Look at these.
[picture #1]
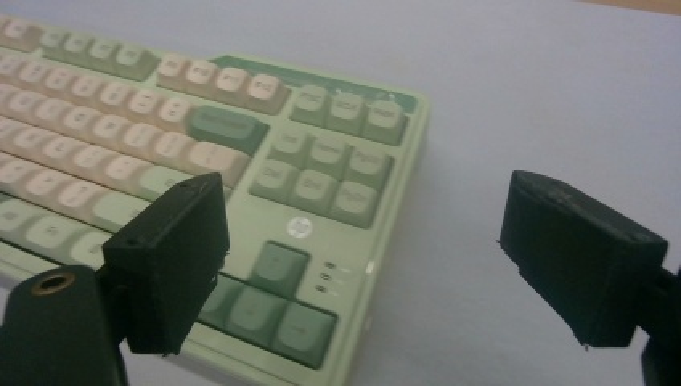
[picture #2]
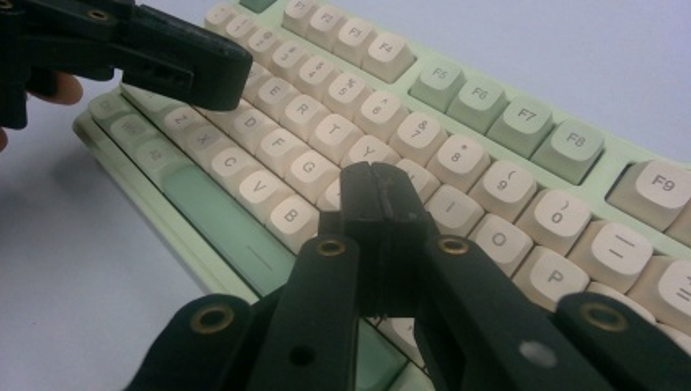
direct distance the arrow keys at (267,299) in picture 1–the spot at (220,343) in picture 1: 2.2 centimeters
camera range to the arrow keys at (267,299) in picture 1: 12.8 centimeters
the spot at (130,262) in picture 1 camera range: 6.4 centimeters
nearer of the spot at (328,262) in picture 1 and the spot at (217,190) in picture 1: the spot at (217,190) in picture 1
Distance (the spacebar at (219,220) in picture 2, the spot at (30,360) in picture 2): 9.8 centimeters
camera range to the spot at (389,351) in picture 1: 14.4 centimeters
